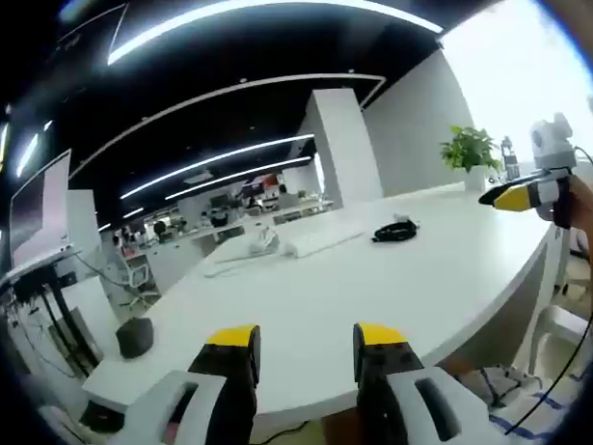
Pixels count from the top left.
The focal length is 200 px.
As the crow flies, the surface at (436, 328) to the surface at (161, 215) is 5495 mm.
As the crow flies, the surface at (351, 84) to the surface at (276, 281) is 3426 mm.
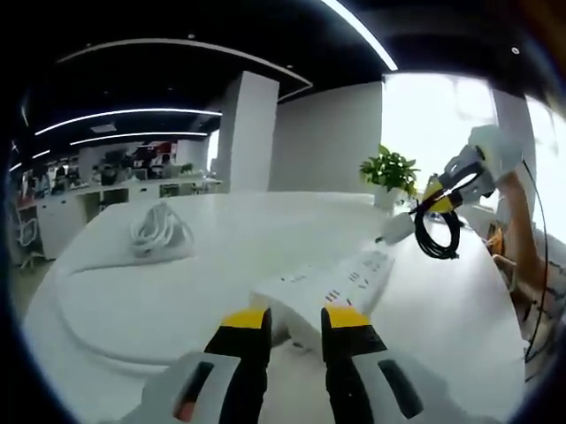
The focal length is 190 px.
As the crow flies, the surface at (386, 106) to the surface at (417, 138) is 639 mm.
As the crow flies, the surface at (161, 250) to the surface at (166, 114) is 4843 mm.
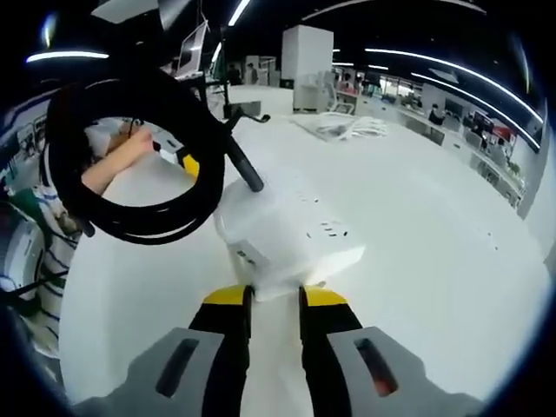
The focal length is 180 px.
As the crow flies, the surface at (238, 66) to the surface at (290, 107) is 3855 mm.
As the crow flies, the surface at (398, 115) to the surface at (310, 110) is 2407 mm.
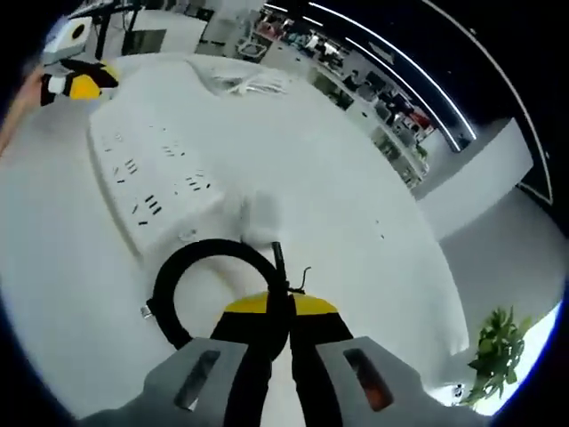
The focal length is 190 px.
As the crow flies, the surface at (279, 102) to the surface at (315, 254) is 395 mm.
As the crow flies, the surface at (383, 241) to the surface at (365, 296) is 164 mm.
